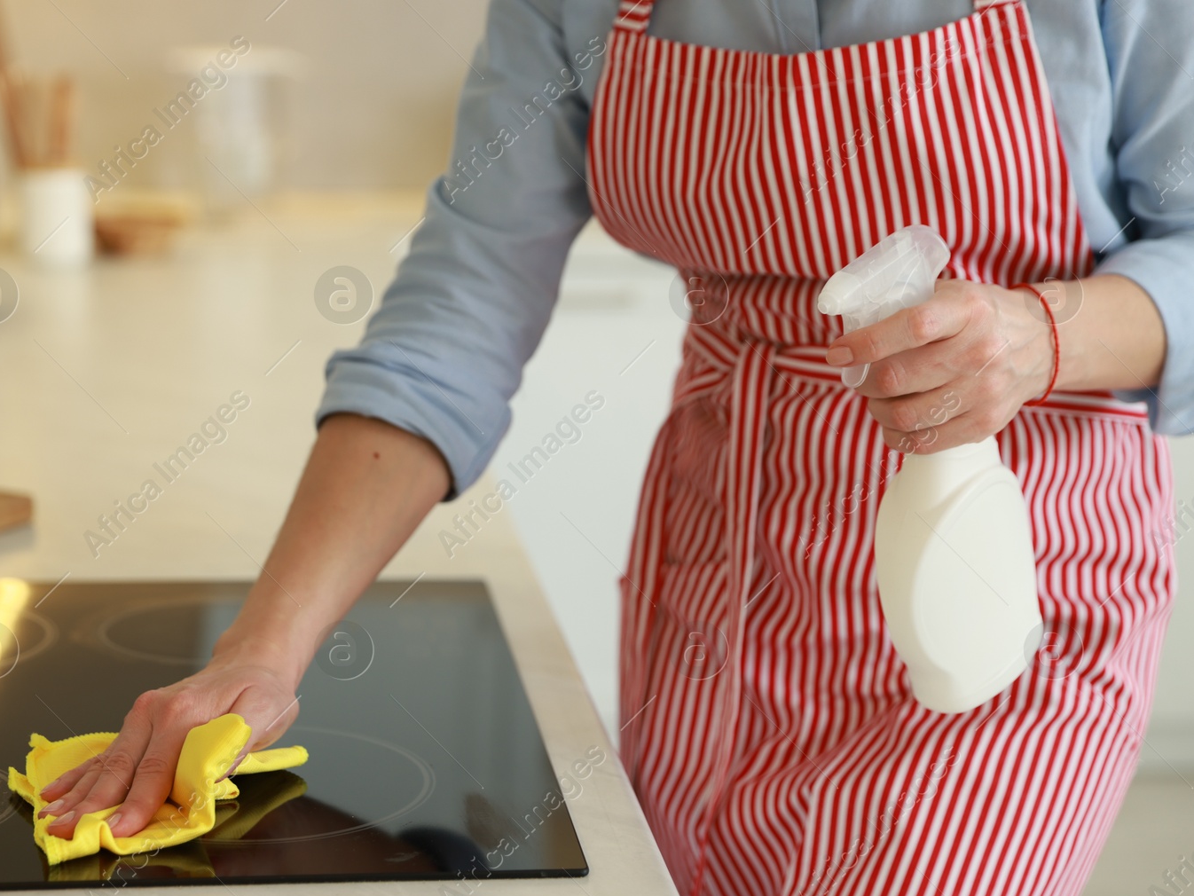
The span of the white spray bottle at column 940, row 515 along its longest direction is 0.255 m.
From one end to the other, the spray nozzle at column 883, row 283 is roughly 0.091 m.
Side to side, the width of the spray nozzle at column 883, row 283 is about 0.037 m.
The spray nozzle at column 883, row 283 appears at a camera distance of 1.094 m.
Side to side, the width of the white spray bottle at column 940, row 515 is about 0.080 m.
